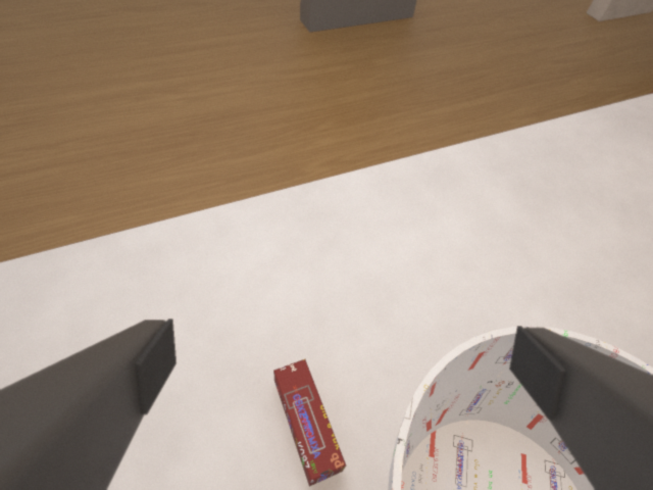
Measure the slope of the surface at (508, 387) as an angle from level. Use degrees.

78

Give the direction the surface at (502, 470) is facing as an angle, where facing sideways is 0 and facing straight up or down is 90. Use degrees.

90

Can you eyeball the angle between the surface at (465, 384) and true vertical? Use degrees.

11

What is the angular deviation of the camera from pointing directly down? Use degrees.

37

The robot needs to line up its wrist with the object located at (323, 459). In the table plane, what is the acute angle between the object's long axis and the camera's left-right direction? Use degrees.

68

